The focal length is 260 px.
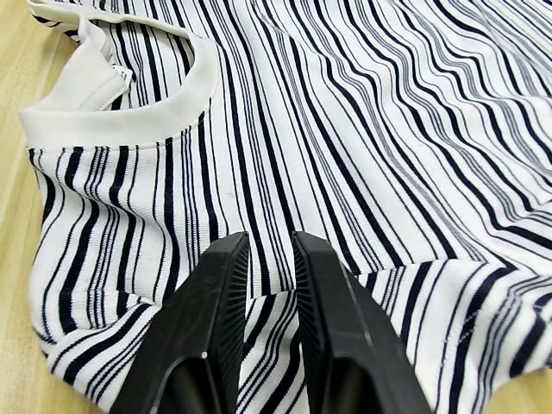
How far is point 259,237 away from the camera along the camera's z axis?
0.126 meters

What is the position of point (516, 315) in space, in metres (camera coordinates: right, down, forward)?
(0.086, 0.034, 0.093)

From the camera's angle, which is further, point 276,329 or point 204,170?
point 204,170

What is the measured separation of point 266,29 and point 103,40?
0.372 feet

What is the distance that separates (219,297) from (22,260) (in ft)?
0.397

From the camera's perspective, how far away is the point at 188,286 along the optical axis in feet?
0.220

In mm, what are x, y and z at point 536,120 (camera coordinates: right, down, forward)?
(147, -57, 144)

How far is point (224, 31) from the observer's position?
0.194m

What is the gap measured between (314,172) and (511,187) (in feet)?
0.323

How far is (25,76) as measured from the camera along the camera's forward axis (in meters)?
0.178

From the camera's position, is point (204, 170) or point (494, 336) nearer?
point (494, 336)

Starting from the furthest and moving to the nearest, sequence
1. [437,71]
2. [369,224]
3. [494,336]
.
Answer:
[437,71] > [369,224] > [494,336]

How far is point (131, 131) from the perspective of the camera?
5.64 inches

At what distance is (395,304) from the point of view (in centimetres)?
10.8

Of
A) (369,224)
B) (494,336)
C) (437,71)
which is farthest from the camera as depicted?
(437,71)

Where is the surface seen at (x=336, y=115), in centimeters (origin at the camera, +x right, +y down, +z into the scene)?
(3.7, -6.4, 15.7)

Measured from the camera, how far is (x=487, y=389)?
9.1cm

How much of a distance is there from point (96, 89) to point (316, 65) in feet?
0.454

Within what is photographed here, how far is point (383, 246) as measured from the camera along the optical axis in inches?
4.81

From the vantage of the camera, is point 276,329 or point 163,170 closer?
point 276,329

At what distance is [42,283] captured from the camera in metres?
0.119

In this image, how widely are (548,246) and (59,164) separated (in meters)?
0.234

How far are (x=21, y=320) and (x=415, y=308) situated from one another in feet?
0.545
